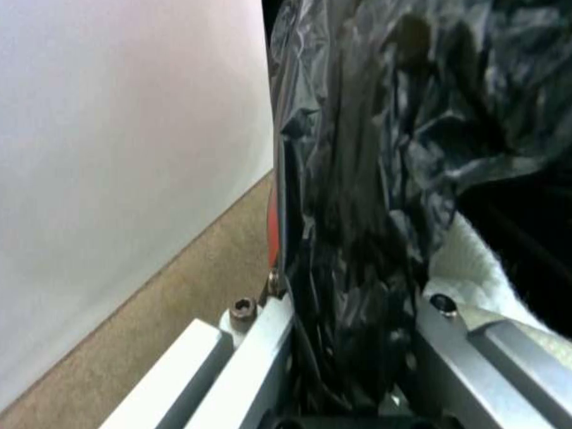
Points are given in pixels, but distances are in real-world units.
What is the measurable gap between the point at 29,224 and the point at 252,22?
231 mm

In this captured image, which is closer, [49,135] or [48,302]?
[49,135]

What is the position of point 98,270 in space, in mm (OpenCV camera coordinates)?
(-182, 41, 298)

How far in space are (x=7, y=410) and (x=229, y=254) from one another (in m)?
0.26

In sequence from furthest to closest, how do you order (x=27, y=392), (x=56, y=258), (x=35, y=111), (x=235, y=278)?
(x=235, y=278)
(x=27, y=392)
(x=56, y=258)
(x=35, y=111)

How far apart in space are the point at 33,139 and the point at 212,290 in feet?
0.83

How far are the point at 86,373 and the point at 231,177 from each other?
237 millimetres

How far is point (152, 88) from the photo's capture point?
9.85 inches

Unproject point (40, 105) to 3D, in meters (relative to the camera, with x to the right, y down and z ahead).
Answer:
(-0.153, -0.051, 0.191)

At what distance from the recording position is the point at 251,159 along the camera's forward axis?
0.44m

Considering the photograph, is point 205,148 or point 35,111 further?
point 205,148

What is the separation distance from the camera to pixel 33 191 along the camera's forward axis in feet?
0.70

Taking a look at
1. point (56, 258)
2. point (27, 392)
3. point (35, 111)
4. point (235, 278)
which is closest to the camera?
point (35, 111)

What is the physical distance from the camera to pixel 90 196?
0.25 metres

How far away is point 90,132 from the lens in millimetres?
225

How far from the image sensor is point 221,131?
1.155 ft

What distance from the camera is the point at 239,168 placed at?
42.3cm

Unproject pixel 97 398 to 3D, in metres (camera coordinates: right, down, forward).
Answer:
(-0.204, 0.148, 0.330)

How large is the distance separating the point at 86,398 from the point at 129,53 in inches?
10.89

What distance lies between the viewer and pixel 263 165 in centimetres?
47.9

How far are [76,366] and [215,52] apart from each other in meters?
0.29

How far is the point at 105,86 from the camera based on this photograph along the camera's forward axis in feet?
0.71

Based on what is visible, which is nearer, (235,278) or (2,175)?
(2,175)
